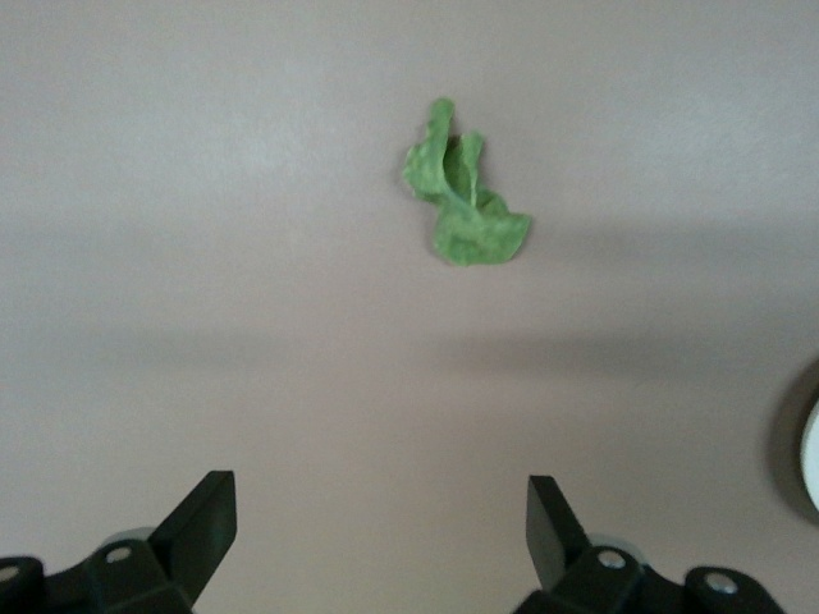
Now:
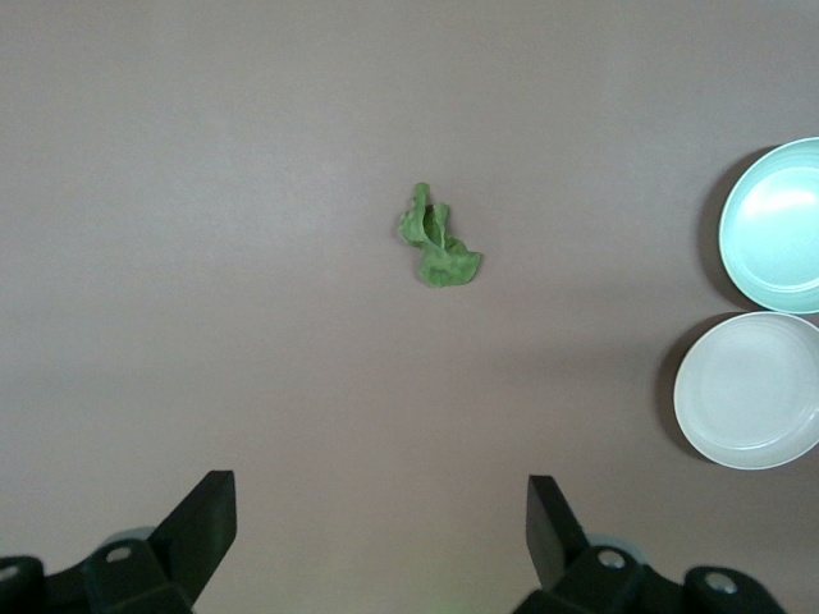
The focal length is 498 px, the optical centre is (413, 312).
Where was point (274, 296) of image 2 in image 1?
[214, 270]
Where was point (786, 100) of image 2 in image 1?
out of view
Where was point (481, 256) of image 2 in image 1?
[531, 221]
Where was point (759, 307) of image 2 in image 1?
out of view
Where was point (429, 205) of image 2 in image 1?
[453, 135]
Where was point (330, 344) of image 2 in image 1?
[298, 344]
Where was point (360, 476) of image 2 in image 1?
[339, 525]
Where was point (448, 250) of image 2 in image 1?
[481, 208]
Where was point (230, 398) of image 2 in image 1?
[156, 413]
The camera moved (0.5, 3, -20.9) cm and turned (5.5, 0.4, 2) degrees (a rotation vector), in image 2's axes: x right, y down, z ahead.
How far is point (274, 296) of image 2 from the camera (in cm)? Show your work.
Match in image 1: (214, 270)
Lens distortion: small
With the camera's turn undone = (214, 270) rotated by (-5.5, -0.4, -2) degrees = (210, 325)
Parallax in x = 210 - 274 = -64 px
Pixels from centre = 210 - 413 = -203 px
Depth = (focal length * move right - pixels from centre * move ahead) / parallax = (498 * 0.5 - (-203) * (-20.9)) / (-64) = (249 - 4242.7) / (-64) = -3993.7 / (-64) = 62.4 cm
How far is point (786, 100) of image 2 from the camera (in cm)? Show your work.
Match in image 1: out of view, so can't triangulate
Depth by eye ~ 56.3 cm
